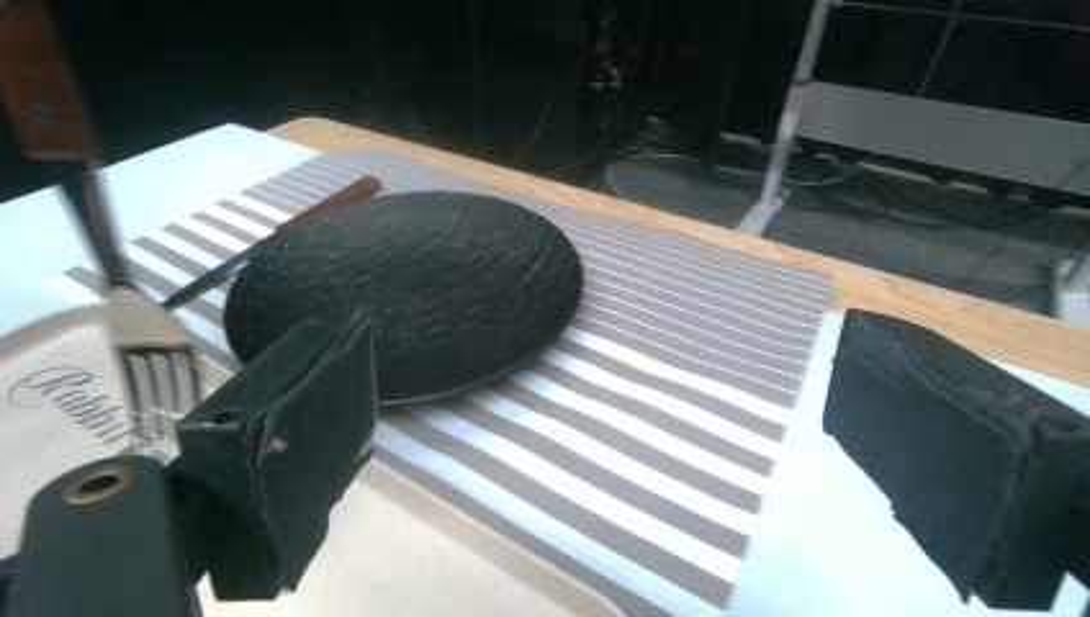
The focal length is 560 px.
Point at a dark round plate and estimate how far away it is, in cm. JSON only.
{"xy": [458, 268], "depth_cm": 36.2}
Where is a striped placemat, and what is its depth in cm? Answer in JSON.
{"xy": [602, 456], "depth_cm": 26.1}
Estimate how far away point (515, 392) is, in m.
0.292
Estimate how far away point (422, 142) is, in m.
1.603
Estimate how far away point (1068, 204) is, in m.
1.632
